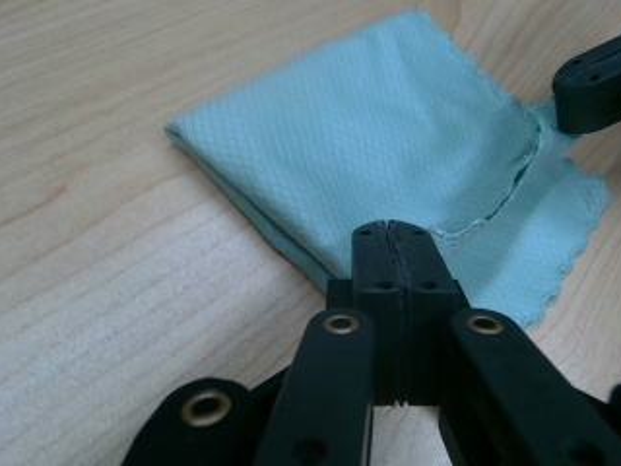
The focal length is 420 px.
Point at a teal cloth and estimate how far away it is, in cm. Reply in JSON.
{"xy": [375, 133], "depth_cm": 15.9}
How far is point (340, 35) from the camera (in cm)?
19.5
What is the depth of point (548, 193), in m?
0.169
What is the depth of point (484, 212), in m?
0.146
